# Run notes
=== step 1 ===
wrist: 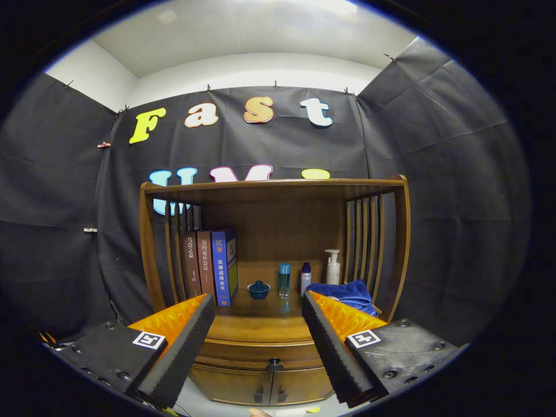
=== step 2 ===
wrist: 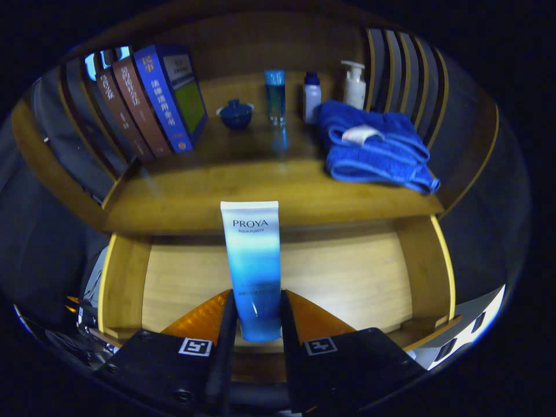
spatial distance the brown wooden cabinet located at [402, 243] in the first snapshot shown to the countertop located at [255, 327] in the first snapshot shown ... 40.9 centimetres.
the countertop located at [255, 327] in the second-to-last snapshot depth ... 38.0 centimetres.
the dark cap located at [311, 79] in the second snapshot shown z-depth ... 26.8 centimetres.
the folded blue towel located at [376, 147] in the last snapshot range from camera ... 21.4 centimetres.
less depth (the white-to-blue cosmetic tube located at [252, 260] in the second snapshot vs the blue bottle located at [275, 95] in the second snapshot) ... The white-to-blue cosmetic tube.
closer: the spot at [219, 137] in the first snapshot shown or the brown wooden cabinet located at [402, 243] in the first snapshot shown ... The brown wooden cabinet located at [402, 243] in the first snapshot shown.
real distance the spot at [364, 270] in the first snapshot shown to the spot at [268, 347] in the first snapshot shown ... 37.1 centimetres.
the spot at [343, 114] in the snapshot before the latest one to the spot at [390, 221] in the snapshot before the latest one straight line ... 88.2 centimetres.
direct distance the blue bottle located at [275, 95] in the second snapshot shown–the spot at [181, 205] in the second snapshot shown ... 28.3 centimetres.
